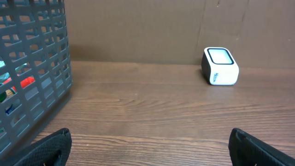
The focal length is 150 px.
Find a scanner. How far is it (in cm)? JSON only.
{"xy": [220, 67], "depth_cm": 45.8}
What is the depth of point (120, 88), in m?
0.457
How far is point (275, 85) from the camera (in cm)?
48.8
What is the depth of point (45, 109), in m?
0.297
